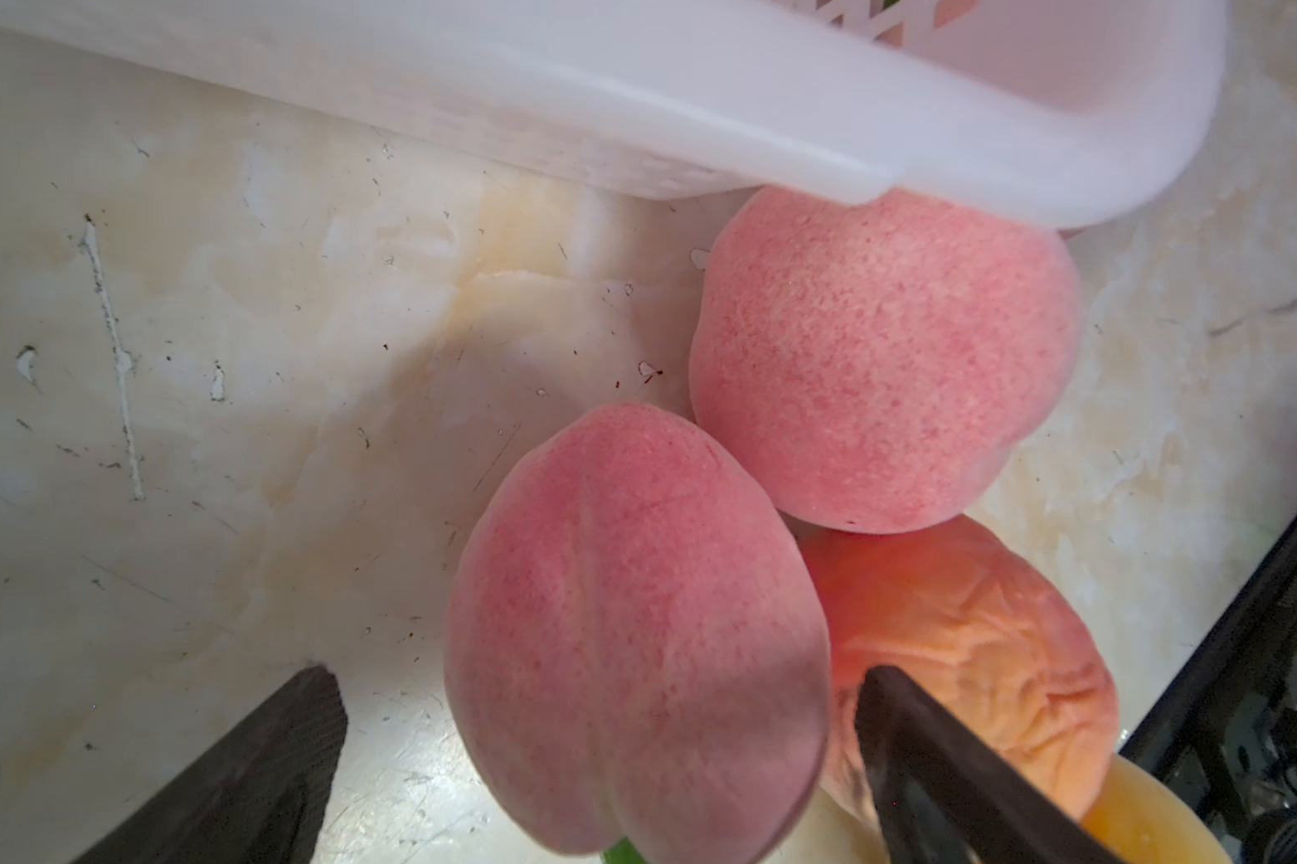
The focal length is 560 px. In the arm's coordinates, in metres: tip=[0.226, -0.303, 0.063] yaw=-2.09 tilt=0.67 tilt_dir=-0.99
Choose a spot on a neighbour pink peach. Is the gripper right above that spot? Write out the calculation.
Neighbour pink peach: at (884, 356)
Spot straight below the gripper: (592, 702)
Error right in the image ~ 0.048 m
Error up in the image ~ 0.055 m
Image right, in the arm's axes = (cos(yaw), sin(yaw)) = (cos(-2.09), sin(-2.09)) = (-0.496, -0.868)
Image up, in the arm's axes = (-sin(yaw), cos(yaw)) = (0.868, -0.496)
Move = error right * image right + error up * image up = 0.048 * (-0.496, -0.868) + 0.055 * (0.868, -0.496) = (0.024, -0.069) m
New position = tip + move = (0.226, -0.303) + (0.024, -0.069) = (0.250, -0.372) m
Distance to move = sqrt(0.024**2 + (-0.069)**2) = 0.073 m
Lined up (within 0.02 m)? 0.073 >= 0.02, so no
